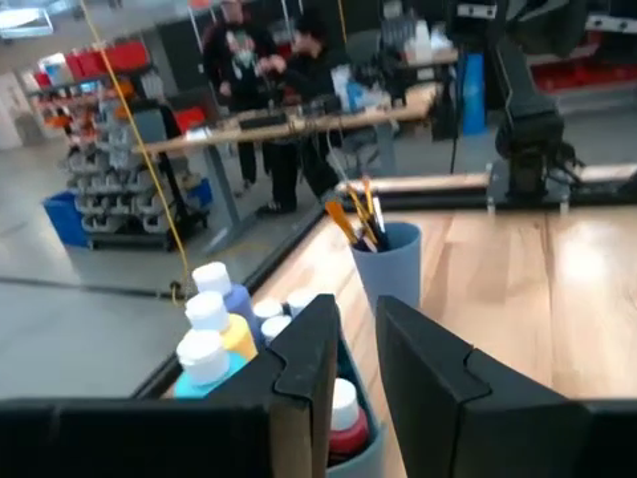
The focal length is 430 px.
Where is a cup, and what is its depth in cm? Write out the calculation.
Location: (389, 270)
Opposite edges: (358, 270), (420, 263)
Size in the image = √((420 - 358)² + (270 - 263)²) = 62 px
Real size ≈ 6.7 cm
Depth = focal length · real size / size in the image = 430 · 6.7 / 62 = 46.5 cm
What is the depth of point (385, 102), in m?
2.173
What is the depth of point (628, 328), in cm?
42.5
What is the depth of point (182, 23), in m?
4.687
